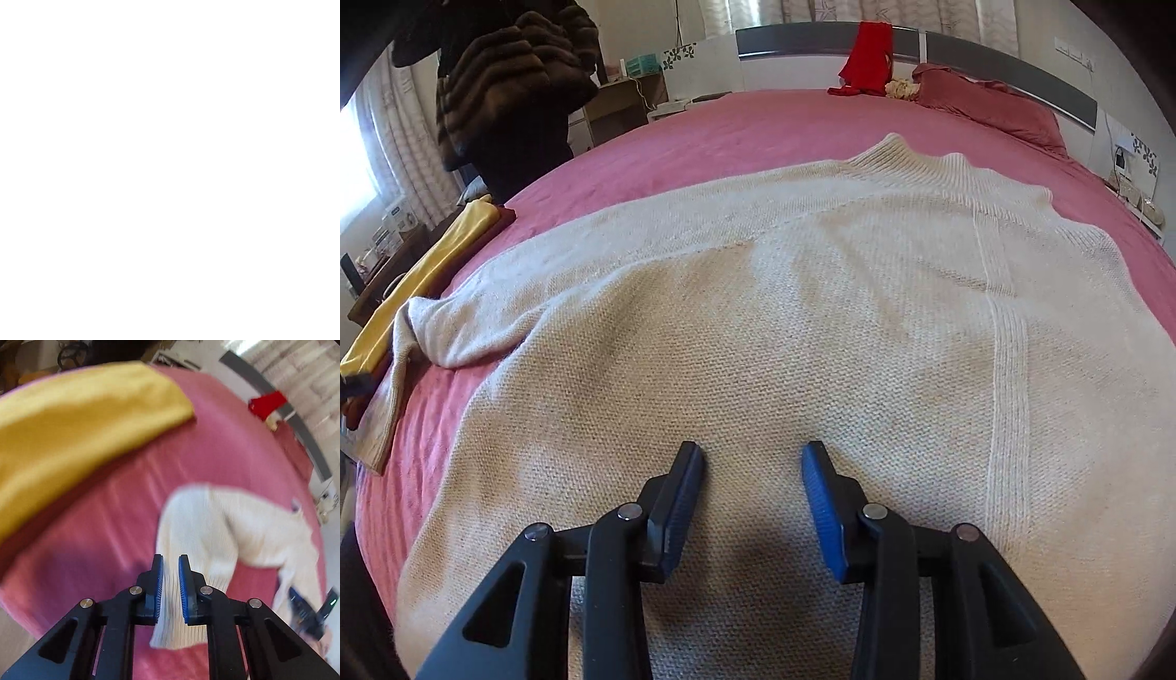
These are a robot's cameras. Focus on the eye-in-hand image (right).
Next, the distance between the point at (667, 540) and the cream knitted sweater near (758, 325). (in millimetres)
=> around 102 mm
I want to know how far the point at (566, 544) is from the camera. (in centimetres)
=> around 6.2 cm
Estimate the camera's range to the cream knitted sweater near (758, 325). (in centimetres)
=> around 14.5 cm
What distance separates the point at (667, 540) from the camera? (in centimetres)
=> around 6.5 cm
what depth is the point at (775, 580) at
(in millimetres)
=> around 84 mm
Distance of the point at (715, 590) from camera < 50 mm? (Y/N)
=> N
